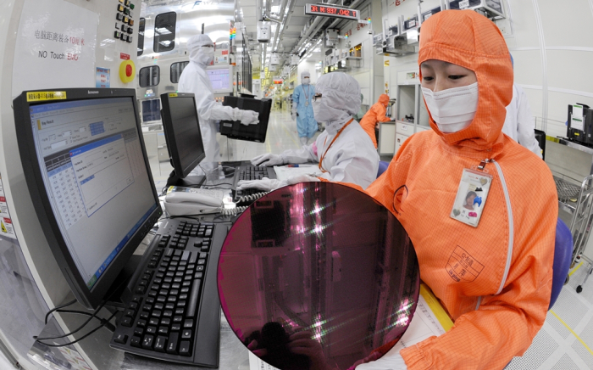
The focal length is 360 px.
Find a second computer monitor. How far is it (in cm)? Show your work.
Position in the image: (182, 132)
Endpoints: (176, 92), (180, 184)
Apparent span = √((180 − 176)² + (184 − 92)²) = 92 px
Actual span ≈ 31.7 cm
Depth = focal length × actual span / apparent span = 360 × 31.7 / 92 = 124.0 cm
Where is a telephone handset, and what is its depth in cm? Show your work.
Position in the image: (191, 204)
Endpoints: (163, 202), (222, 204)
Apparent span = √((222 − 163)² + (204 − 202)²) = 59 px
Actual span ≈ 17.2 cm
Depth = focal length × actual span / apparent span = 360 × 17.2 / 59 = 104.9 cm
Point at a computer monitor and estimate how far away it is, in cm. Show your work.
Position in the image: (87, 182)
Endpoints: (70, 88), (109, 297)
Apparent span = √((109 − 70)² + (297 − 88)²) = 213 px
Actual span ≈ 33.8 cm
Depth = focal length × actual span / apparent span = 360 × 33.8 / 213 = 57.1 cm
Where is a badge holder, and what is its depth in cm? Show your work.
Position in the image: (472, 195)
Endpoints: (463, 222), (483, 161)
Apparent span = √((483 − 463)² + (222 − 161)²) = 64 px
Actual span ≈ 11.8 cm
Depth = focal length × actual span / apparent span = 360 × 11.8 / 64 = 66.4 cm
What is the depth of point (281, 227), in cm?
58.4
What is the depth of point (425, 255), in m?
0.730
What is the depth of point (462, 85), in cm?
70.6
